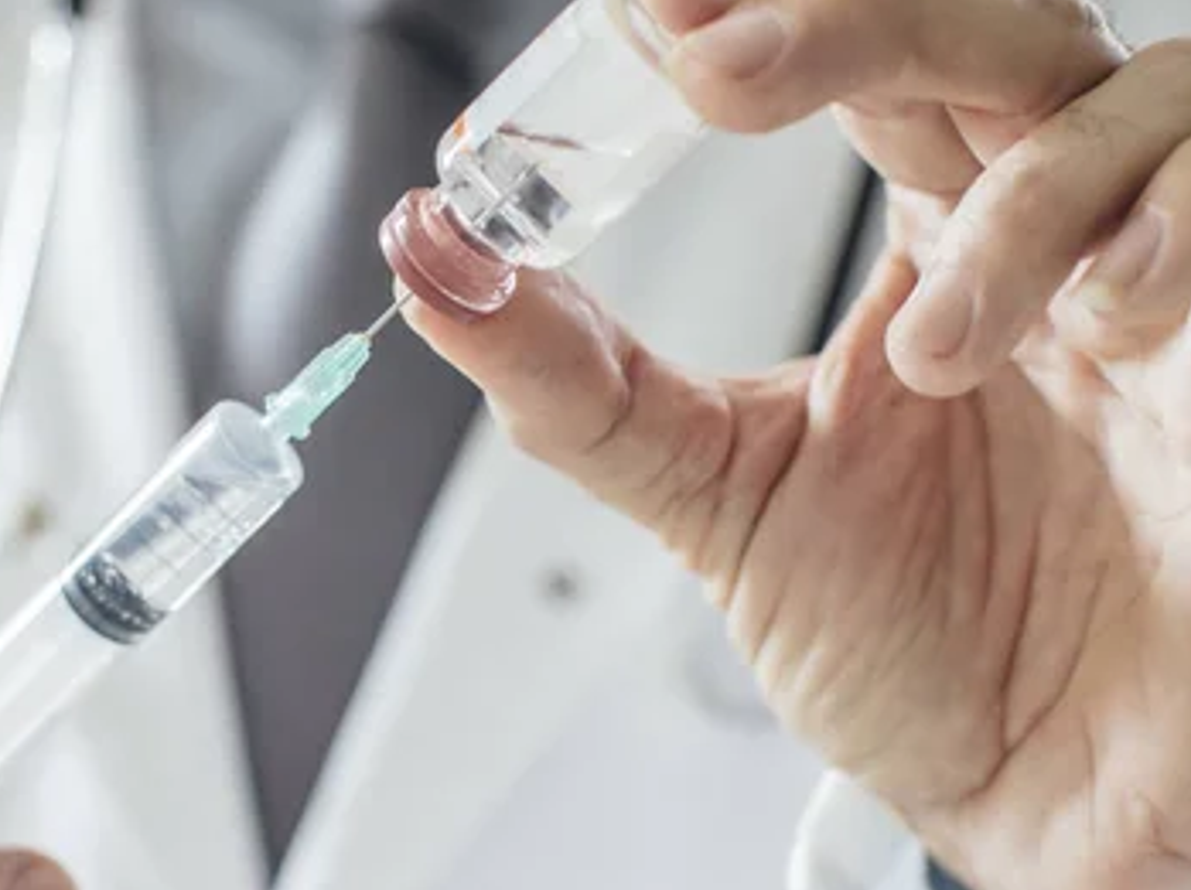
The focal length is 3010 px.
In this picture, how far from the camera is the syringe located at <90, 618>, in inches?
18 inches
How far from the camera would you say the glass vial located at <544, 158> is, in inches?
17 inches
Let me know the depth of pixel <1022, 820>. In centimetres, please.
46 centimetres
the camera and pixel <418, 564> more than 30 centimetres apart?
Yes
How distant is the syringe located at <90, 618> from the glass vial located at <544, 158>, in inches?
4 inches
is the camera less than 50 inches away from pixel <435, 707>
Yes
